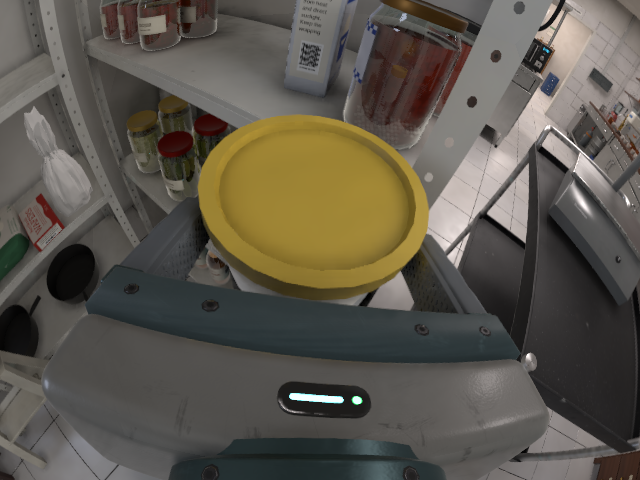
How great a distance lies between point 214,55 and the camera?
1.344 ft

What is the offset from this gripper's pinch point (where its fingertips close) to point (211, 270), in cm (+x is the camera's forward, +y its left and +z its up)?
(80.3, 39.2, -13.7)

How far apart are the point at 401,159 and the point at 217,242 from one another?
12.0 cm

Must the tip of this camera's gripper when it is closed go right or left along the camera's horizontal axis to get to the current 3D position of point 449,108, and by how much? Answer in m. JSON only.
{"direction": "right", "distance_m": 0.105}

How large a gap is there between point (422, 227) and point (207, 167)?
4.54 inches

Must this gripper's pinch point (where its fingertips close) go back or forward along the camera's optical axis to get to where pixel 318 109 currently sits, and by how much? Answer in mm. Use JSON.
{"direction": "forward", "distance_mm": 136}

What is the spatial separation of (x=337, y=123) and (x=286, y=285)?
4.70 inches

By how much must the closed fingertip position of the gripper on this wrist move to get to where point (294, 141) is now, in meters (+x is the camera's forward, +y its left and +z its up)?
(-0.036, 0.008, 0.035)

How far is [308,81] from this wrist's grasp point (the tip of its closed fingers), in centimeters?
23.2

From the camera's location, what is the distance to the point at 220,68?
38.0 centimetres

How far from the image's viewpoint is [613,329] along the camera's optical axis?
36.5 cm

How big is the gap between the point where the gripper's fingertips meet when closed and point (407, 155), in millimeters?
175

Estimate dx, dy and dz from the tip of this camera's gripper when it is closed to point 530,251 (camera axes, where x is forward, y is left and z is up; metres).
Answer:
(0.217, -0.384, -0.046)

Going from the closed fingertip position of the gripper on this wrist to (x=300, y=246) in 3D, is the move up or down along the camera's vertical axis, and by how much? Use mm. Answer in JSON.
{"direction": "down", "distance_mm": 28}

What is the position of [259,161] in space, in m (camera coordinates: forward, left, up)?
(0.155, 0.034, 0.044)

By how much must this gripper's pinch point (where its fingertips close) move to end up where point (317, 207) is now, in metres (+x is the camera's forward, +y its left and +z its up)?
(-0.064, -0.006, -0.009)

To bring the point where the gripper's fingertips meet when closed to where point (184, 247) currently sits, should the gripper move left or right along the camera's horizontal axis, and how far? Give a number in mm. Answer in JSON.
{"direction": "left", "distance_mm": 54}

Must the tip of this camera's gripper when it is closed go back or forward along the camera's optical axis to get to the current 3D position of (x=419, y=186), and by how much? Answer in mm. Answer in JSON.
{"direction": "back", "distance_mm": 47}

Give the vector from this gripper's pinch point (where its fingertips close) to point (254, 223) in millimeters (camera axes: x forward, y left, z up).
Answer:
(-75, 23, -17)

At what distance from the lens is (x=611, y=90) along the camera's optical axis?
2734mm
